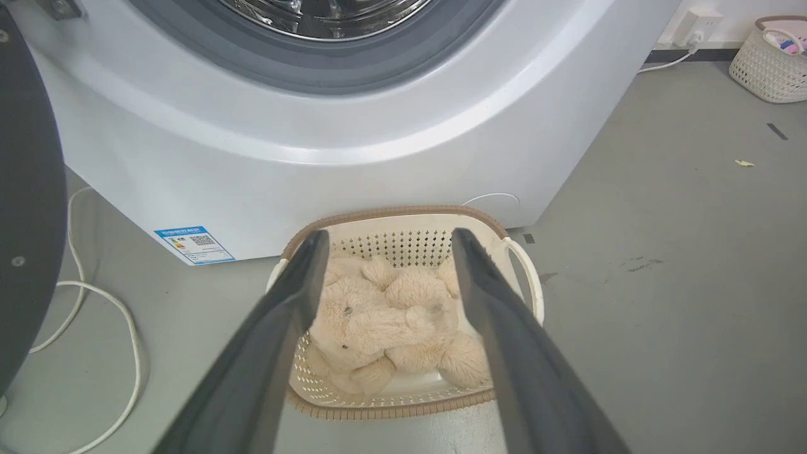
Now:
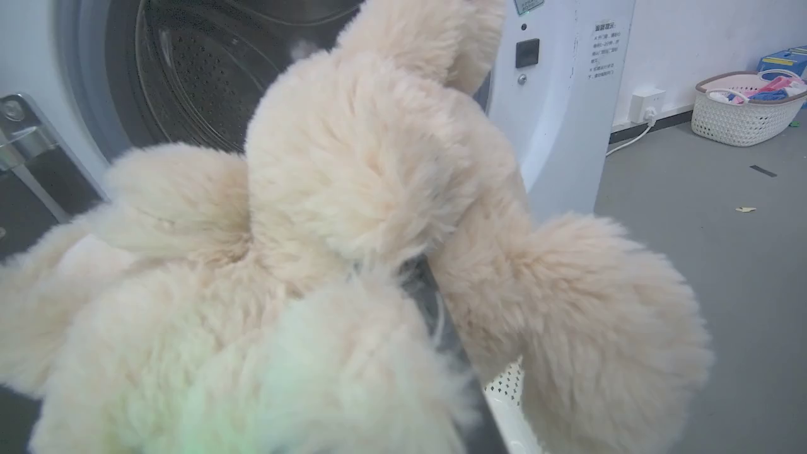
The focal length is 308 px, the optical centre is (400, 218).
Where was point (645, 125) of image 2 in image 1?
[686, 51]
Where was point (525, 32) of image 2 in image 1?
out of view
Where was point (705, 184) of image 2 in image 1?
[717, 130]
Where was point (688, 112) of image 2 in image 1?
[734, 50]
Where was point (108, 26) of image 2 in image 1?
out of view
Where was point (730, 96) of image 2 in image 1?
[786, 42]
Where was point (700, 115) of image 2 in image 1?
[744, 56]
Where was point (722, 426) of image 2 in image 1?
[641, 337]
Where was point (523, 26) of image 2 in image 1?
out of view
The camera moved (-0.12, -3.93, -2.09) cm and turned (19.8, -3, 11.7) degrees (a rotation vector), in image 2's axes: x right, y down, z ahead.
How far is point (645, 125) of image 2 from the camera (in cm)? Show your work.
Same point in image 1: (686, 51)
Lens distortion: too large to triangulate
Estimated depth ≈ 98.7 cm
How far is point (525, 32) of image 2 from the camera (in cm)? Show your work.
Same point in image 1: out of view, so can't triangulate
Estimated depth ≈ 26.8 cm
